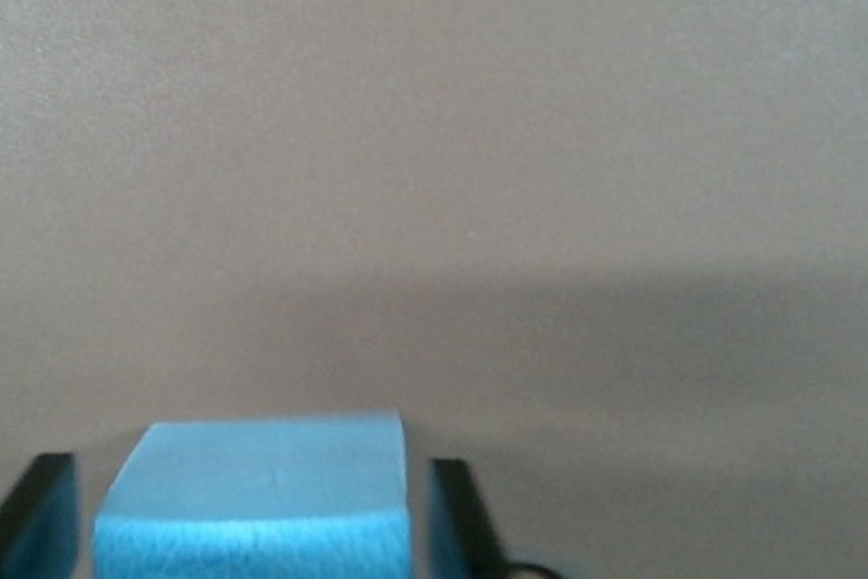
1. Q: how far are the fingertips from the blue block at (251, 549)? [inches] Format: JSON
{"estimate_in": 1.2}
